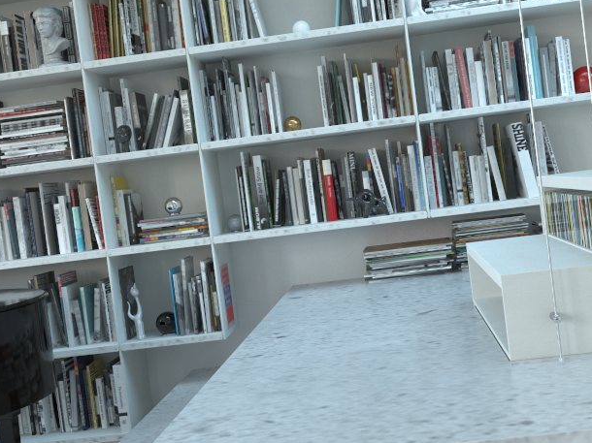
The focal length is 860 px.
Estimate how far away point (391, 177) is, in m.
3.466
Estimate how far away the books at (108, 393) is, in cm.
358.9
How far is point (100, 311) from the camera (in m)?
3.514
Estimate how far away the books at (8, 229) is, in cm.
360.2
